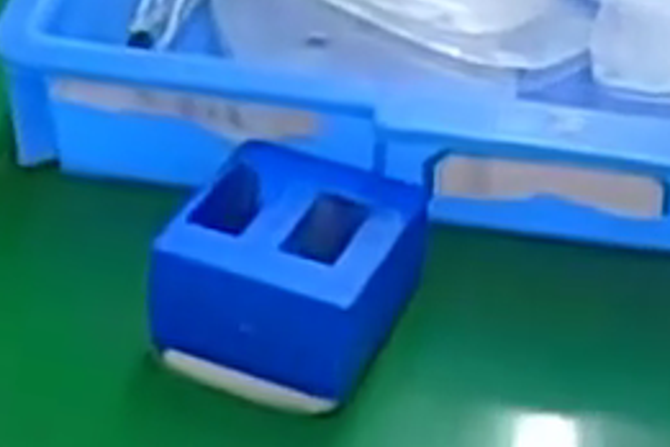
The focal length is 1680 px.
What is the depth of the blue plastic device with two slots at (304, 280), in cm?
40.1
